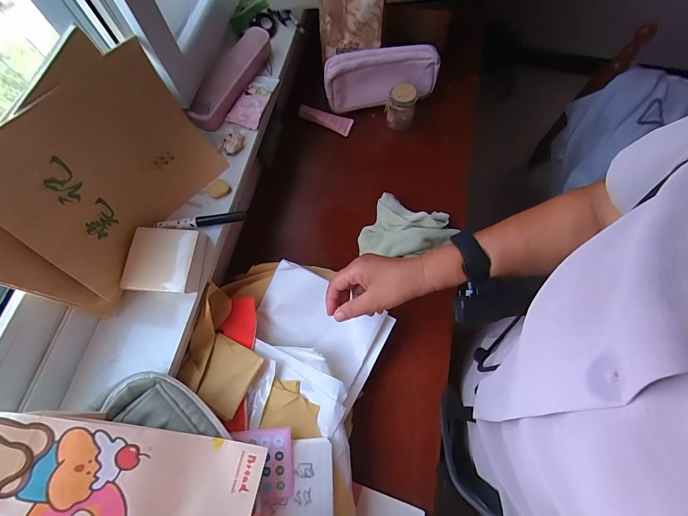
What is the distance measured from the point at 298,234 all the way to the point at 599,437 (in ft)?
1.712

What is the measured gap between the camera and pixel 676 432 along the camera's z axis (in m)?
0.153

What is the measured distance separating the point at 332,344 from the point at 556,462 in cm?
31.5

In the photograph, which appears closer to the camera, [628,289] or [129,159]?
[628,289]

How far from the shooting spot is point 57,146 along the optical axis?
332mm

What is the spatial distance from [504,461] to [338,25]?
2.191 feet

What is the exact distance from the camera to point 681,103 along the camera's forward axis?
1.048 meters

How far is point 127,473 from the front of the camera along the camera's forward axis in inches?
12.47

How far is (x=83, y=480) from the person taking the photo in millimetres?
303

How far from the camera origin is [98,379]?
389 millimetres

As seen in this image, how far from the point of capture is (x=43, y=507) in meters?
0.291

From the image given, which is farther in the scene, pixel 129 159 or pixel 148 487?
pixel 129 159

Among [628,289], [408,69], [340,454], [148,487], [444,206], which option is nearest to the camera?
[628,289]

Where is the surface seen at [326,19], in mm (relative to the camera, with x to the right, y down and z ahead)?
(-29, -407, 569)

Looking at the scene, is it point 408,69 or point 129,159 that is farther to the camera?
point 408,69

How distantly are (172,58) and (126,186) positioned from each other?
0.597 feet

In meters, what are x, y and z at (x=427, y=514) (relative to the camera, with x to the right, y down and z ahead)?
(0.110, 0.336, 0.437)

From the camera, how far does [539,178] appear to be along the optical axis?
163.7 cm

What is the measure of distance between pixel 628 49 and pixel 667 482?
139.1 cm

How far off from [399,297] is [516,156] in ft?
4.764

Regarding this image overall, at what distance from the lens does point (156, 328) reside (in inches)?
16.47

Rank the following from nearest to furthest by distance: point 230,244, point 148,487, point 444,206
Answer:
point 148,487 → point 230,244 → point 444,206

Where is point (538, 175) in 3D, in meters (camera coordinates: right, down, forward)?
(0.945, -0.403, 1.619)
